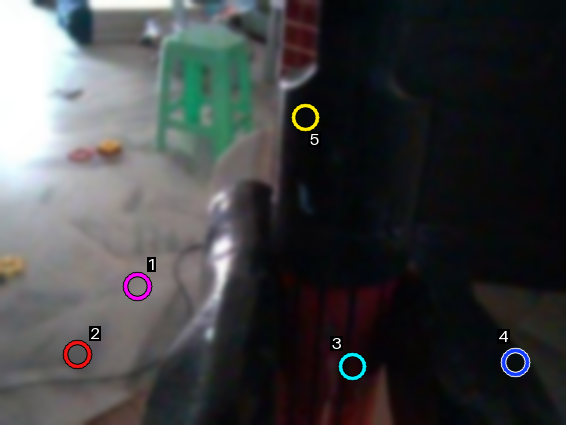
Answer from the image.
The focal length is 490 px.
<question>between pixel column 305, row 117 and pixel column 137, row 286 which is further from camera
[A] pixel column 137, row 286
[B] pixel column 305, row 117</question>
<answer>A</answer>
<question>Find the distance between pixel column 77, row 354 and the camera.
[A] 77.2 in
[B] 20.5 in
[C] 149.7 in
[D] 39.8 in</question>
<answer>D</answer>
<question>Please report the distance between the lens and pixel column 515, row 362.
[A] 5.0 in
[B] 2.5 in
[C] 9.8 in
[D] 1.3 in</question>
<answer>B</answer>
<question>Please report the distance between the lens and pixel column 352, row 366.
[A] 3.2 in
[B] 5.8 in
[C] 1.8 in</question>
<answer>A</answer>
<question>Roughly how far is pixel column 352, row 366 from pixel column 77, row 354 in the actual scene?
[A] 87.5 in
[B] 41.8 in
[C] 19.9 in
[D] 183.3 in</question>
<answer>B</answer>
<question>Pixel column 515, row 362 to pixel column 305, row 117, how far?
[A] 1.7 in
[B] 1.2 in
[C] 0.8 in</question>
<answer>A</answer>
